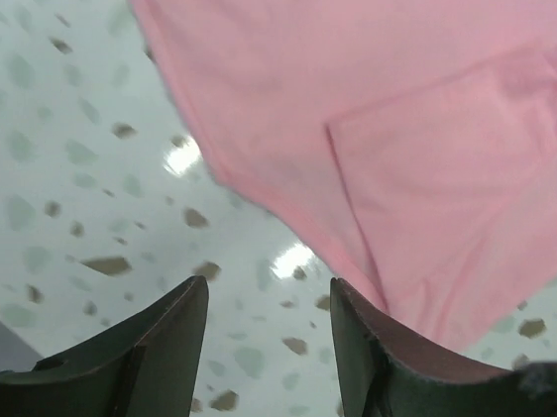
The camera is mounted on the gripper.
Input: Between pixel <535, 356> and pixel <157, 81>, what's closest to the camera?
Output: pixel <157, 81>
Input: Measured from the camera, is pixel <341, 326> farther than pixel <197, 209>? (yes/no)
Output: No.
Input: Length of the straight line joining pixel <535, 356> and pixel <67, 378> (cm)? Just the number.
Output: 34.7
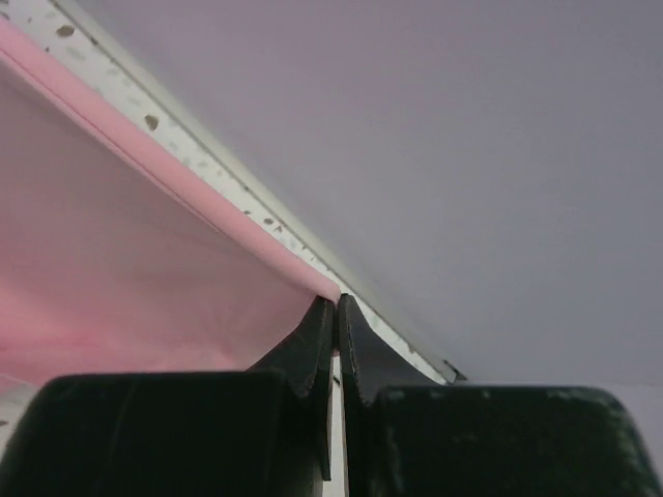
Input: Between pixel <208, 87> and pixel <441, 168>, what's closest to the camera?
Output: pixel <441, 168>
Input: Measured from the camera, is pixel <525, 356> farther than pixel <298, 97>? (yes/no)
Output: Yes.
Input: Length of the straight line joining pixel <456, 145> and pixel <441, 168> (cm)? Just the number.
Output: 3.3
